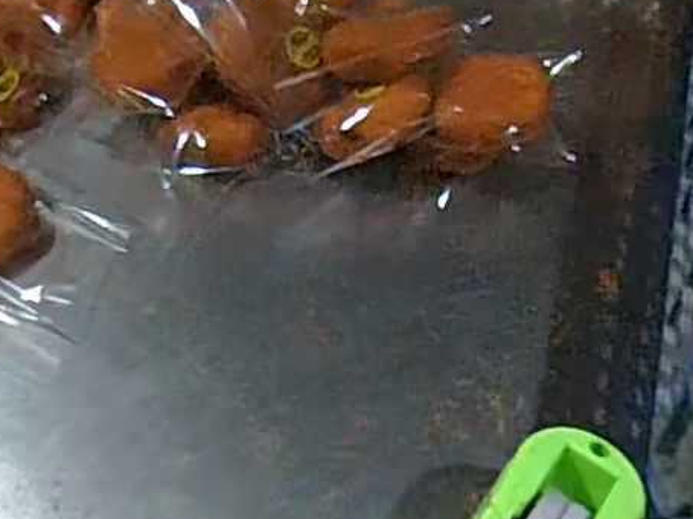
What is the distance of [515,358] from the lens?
0.62 m

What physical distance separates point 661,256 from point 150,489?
391 millimetres

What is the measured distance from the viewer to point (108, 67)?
0.70 m

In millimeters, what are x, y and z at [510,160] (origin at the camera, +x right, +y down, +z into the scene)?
(123, -74, 661)

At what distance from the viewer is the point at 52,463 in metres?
0.58

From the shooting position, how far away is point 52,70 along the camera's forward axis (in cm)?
76.4

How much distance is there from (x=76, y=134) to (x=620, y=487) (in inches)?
18.68

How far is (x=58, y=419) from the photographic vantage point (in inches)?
23.60

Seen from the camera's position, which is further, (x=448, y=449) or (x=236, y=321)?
(x=236, y=321)

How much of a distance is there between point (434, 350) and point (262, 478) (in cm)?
14.8

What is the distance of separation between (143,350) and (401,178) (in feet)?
0.74

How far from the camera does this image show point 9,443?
58.8 centimetres

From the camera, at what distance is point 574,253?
652 millimetres

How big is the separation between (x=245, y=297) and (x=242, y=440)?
116 millimetres

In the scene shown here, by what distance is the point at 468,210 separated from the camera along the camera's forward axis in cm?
67.1

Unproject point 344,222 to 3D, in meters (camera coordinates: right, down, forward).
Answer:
(-0.001, -0.028, 0.686)

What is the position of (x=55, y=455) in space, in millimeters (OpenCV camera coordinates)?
(-185, 125, 582)

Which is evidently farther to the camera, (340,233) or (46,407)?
(340,233)

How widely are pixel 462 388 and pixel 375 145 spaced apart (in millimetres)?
198

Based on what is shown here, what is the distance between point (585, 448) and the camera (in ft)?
1.56

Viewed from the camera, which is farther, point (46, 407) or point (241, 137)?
point (241, 137)
